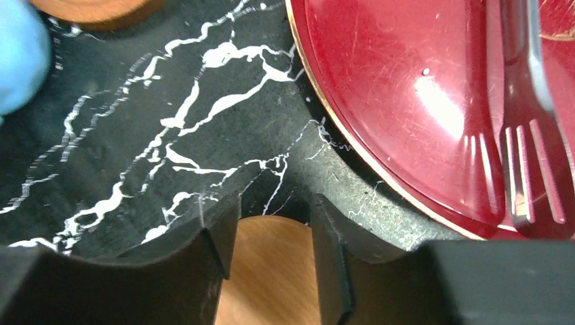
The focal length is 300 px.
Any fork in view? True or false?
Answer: true
